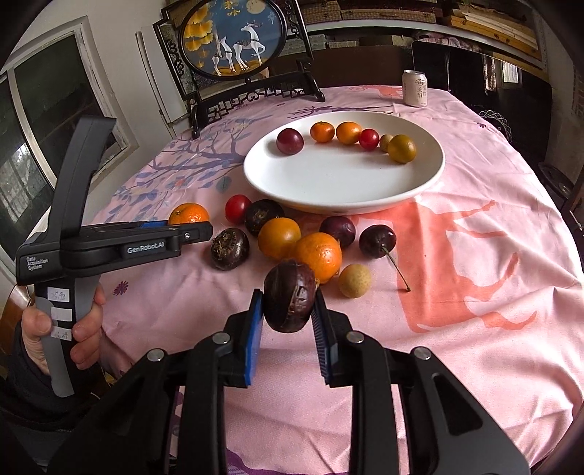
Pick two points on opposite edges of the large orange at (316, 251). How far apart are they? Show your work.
Real size ~ 3.6 cm
Edge pixels: (302, 238), (338, 271)
Apparent size = sqrt((338 - 302)**2 + (271 - 238)**2) = 49 px
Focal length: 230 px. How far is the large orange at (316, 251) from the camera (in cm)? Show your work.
Distance = focal length * real size / apparent size = 230 * 3.6 / 49 = 16.9 cm
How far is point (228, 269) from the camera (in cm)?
20.2
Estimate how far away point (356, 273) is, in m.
0.15
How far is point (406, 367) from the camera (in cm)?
6.3
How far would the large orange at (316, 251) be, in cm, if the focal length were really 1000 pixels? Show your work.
Distance = focal length * real size / apparent size = 1000 * 3.6 / 49 = 73.5 cm
